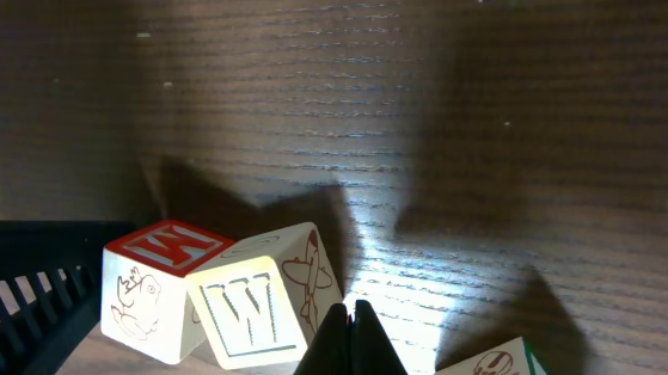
I want to know how far the point at (x=166, y=137) is from the camera. Report lengths in meters. Use a full sentence.
The camera sees the point at (x=166, y=137) at a depth of 0.134 m.
closer one? the point at (x=329, y=167) / the point at (x=488, y=43)
Use a full sentence.
Measured from the camera, the closer of the point at (x=329, y=167) and the point at (x=488, y=43) is the point at (x=488, y=43).
Find the depth of the point at (x=41, y=19). Report lengths in meters. Use a full sentence.
The distance from the camera to the point at (x=41, y=19) comes out to 0.141 m.
Would you say the point at (x=206, y=135) sits under 0.09 m away from the camera? (Y/N)
N
